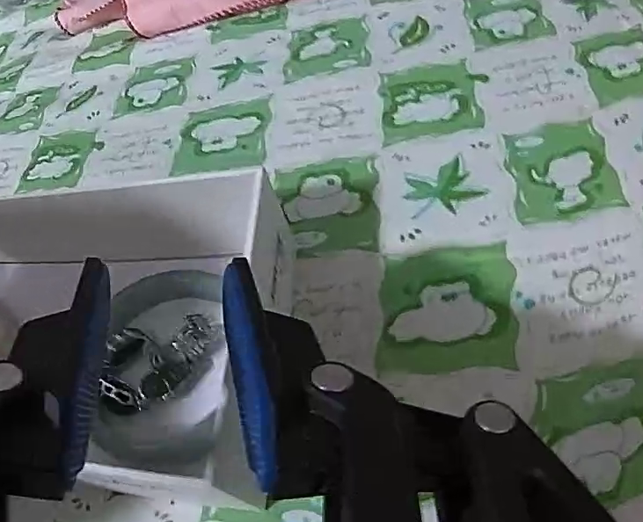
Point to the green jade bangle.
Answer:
(170, 434)

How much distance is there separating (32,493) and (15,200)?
148mm

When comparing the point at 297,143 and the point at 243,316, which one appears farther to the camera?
the point at 297,143

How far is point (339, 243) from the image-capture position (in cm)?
19.3

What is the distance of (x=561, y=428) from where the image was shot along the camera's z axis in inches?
5.56

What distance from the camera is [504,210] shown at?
7.25 inches

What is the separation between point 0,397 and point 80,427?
0.013m

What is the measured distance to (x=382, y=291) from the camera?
0.589 feet

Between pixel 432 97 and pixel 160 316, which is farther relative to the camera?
pixel 432 97

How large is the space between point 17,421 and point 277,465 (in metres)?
0.039

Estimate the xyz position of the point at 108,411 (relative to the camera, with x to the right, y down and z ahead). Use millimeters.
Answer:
(-69, 54, 171)

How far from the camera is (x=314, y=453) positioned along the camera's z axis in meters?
0.078

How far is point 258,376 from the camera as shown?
8.7 centimetres

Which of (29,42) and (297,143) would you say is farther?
(29,42)

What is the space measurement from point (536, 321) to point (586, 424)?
1.47 inches

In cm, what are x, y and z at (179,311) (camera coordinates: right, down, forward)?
(-4.9, 1.9, 18.7)

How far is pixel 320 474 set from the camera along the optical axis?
0.076m

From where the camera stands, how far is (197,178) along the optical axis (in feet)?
0.536
